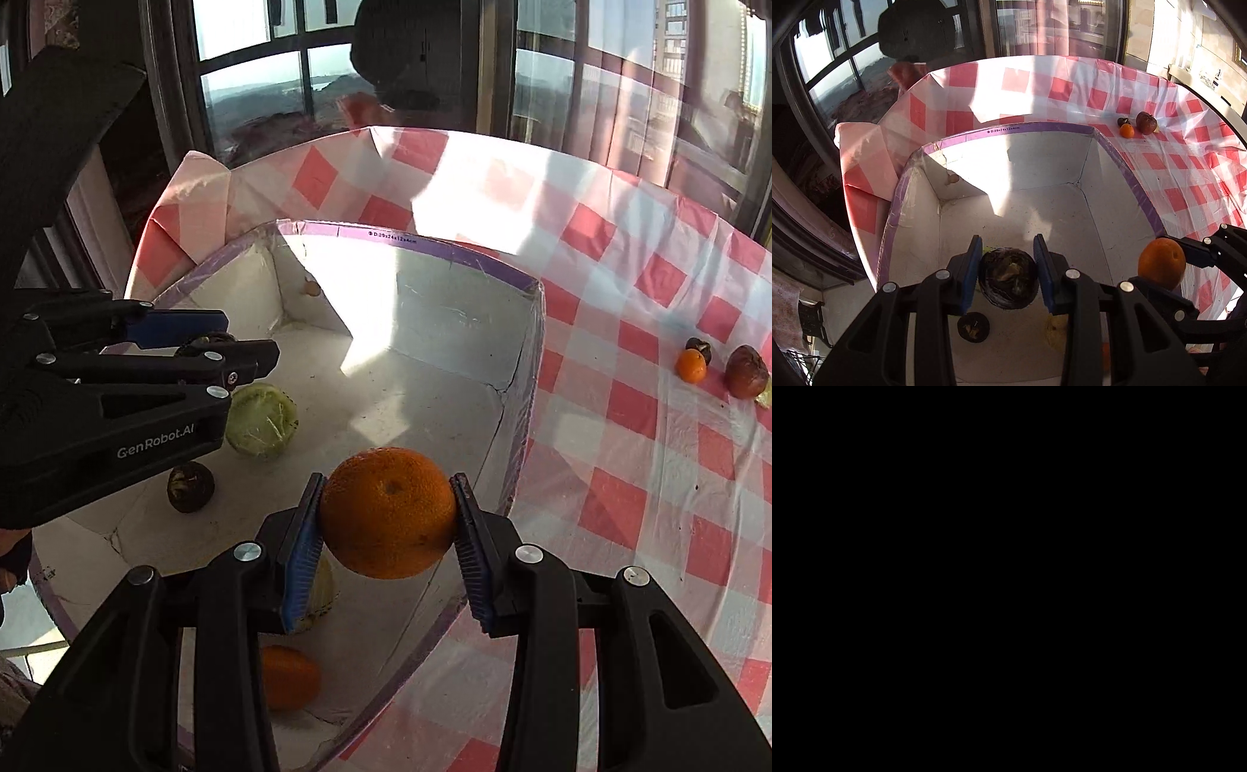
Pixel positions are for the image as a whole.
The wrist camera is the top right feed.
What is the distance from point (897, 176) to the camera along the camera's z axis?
7.22 inches

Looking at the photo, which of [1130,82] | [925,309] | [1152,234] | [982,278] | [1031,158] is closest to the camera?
[925,309]

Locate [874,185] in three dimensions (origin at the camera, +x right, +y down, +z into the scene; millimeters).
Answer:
(-129, -10, 143)

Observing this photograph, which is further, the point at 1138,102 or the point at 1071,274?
the point at 1138,102

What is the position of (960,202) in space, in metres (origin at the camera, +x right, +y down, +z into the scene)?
(-0.080, 0.011, 0.296)

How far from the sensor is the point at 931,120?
0.997 feet

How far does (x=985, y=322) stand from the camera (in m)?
0.181

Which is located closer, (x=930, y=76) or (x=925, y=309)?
(x=925, y=309)

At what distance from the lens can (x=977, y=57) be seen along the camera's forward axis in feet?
1.103

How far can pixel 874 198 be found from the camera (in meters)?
0.146

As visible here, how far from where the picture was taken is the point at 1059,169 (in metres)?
0.278

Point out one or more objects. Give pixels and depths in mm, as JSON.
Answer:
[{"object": "dark purple round fruit", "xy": [1008, 279], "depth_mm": 94}]

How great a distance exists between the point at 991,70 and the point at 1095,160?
0.279m

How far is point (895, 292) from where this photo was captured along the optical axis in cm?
6.2

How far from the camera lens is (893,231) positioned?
15.4cm

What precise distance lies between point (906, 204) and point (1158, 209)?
406 millimetres

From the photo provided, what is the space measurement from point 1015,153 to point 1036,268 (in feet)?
0.585

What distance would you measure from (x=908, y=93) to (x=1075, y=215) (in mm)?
328
